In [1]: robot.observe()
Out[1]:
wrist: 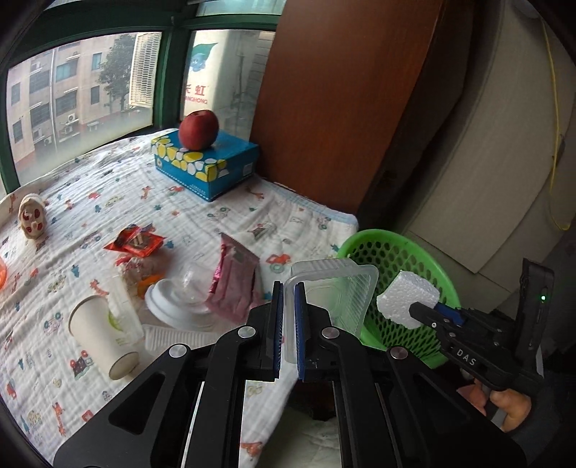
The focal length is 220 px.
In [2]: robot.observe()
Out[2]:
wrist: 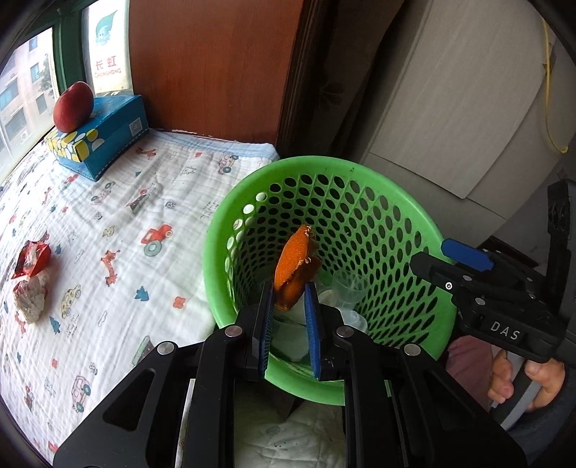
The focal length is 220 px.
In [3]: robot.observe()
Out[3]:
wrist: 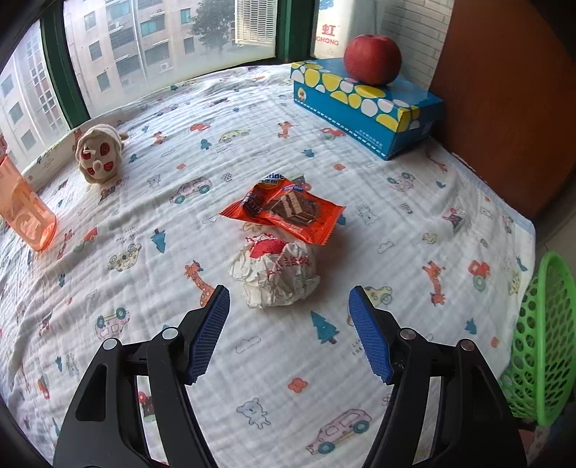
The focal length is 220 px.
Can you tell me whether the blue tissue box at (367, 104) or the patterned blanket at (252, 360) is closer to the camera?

From the camera's viewpoint, the closer of the blue tissue box at (367, 104) and the patterned blanket at (252, 360) is the patterned blanket.

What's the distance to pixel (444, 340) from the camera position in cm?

The picture puts pixel (444, 340) at a depth of 15.2 centimetres.

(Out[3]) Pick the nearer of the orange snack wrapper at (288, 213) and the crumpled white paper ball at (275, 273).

Of the orange snack wrapper at (288, 213) and the crumpled white paper ball at (275, 273), the lower depth value goes to the crumpled white paper ball.

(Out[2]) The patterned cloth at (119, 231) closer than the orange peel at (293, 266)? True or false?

False

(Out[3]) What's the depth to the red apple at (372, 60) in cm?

The camera sees the red apple at (372, 60) at a depth of 20.9 centimetres.

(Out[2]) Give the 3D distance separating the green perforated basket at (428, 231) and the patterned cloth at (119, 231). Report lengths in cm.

Taking depth into account, the green perforated basket at (428, 231) and the patterned cloth at (119, 231) are 39.6 centimetres apart.

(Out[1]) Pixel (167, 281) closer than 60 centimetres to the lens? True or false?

True

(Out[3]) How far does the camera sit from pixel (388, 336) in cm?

The range from the camera to pixel (388, 336) is 7.4 centimetres.

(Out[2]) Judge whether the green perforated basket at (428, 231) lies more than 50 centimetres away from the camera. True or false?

False

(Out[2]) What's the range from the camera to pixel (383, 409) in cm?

The camera's distance to pixel (383, 409) comes out to 4.1 centimetres.

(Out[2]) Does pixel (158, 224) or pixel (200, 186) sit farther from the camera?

Of the two, pixel (158, 224) and pixel (200, 186), the farther is pixel (200, 186).

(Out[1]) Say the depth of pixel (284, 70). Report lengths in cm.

The range from the camera to pixel (284, 70) is 36.8 centimetres.

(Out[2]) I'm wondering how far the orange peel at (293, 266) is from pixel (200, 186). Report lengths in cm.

As the crow flies, pixel (200, 186) to the orange peel at (293, 266) is 21.8 centimetres.

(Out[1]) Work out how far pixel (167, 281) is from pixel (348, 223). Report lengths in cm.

Pixel (167, 281) and pixel (348, 223) are 35.4 centimetres apart.

